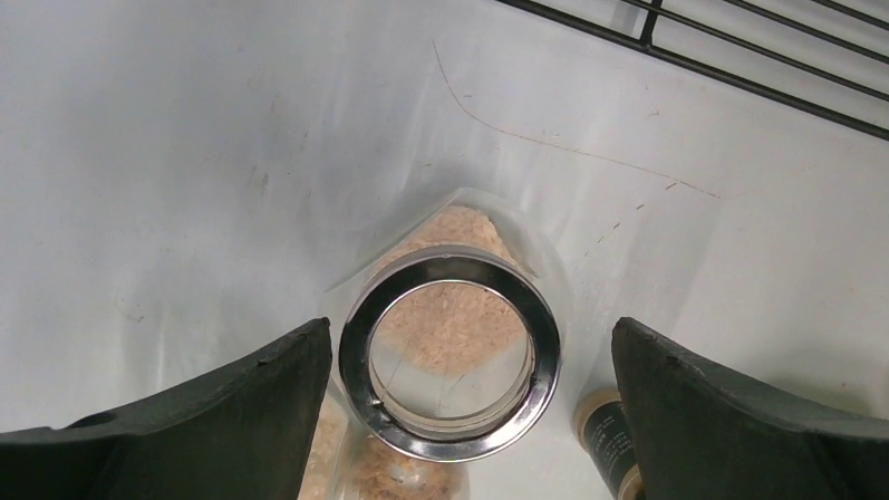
How far would my fingertips travel in a straight line to get to the small black-capped spice jar? In millimetres, please.
~126 mm

How far is it, along the gripper's heading, from the fingertips to the black frame rail? In millimetres, please.
~150 mm

Looking at the image, how far left or right of the fingertips is the lid located at x=451, y=343? In millimetres, please.
left 11 mm

What's the forward offset of the lid located at x=451, y=343 from the fingertips along the tool axis? In millimetres, please.
~45 mm

I'm aiming for the black frame rail: left or right from here?
right

